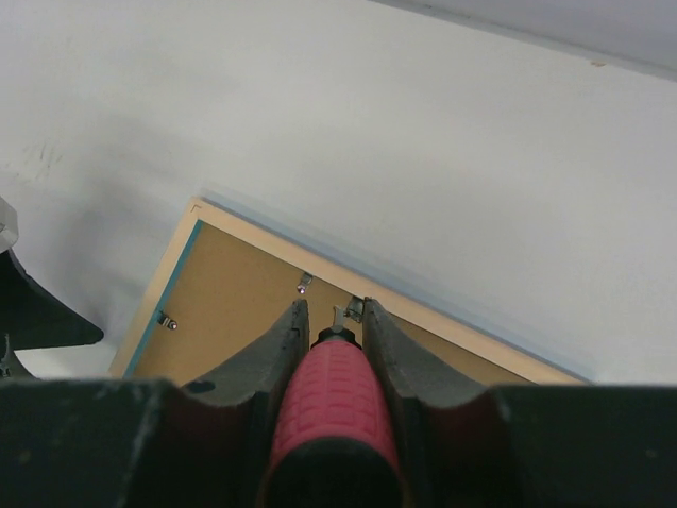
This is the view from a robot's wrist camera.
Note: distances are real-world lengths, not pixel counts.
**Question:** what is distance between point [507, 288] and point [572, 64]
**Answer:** Approx. 17.9cm

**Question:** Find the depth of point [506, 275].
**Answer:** Approx. 30.4cm

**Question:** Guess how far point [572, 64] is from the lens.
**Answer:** Approx. 31.4cm

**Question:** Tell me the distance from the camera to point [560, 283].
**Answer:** Approx. 29.6cm

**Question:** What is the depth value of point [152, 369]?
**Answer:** Approx. 33.9cm

